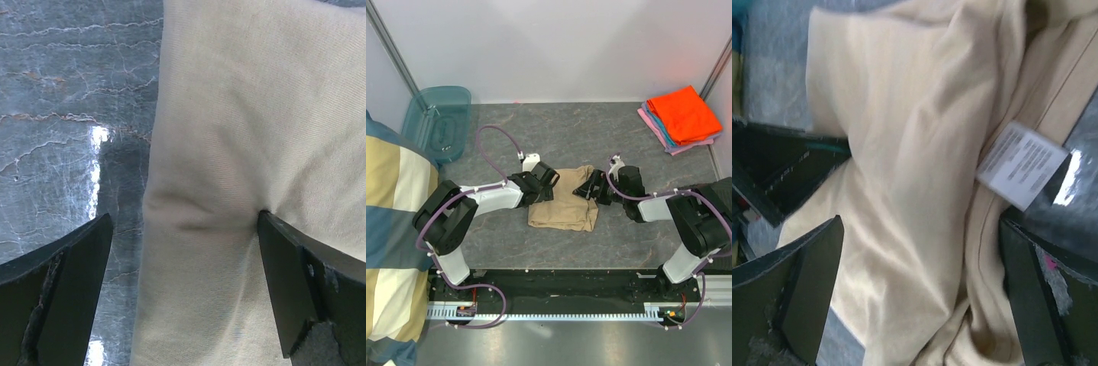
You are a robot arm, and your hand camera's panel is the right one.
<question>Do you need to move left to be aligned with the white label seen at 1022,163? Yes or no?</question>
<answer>no</answer>
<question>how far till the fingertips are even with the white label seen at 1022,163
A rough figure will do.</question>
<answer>1 centimetre</answer>
